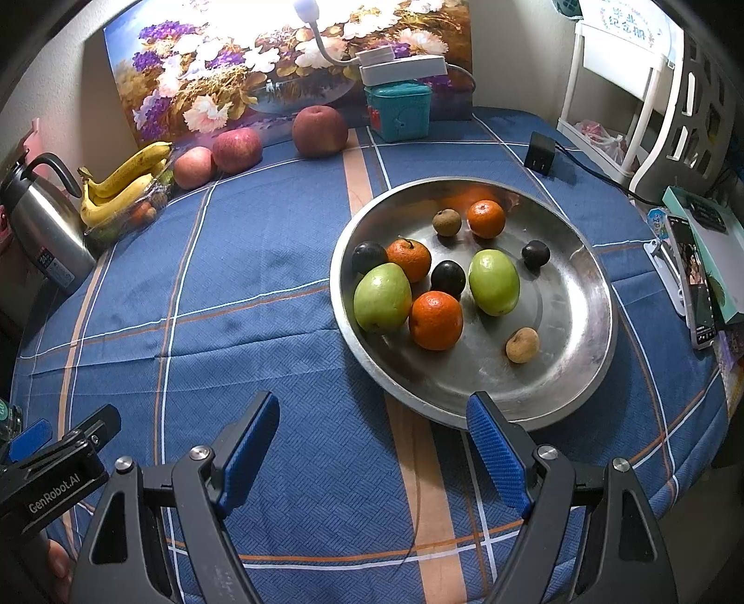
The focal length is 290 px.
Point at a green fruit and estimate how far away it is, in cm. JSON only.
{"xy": [383, 300], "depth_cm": 18.0}
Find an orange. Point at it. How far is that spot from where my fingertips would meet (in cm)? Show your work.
Where the fingertips would meet: at (372, 398), depth ≈ 12.9 cm
Orange: at (435, 321), depth ≈ 17.8 cm
Ahead = object depth - fingertip depth = 17.8 - 12.9 = 4.9 cm
Right of the fingertips ≈ 4.0 cm
Down from the fingertips ≈ -3.5 cm
Distance = √(ahead² + right² + down²) = √(4.9² + 4.0² + (-3.5)²) = 7.2 cm
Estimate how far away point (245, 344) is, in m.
0.218
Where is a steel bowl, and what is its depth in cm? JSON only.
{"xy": [564, 298], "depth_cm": 21.1}
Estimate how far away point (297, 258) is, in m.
0.254
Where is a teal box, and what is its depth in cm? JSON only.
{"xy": [399, 108], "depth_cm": 30.5}
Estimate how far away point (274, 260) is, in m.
0.256
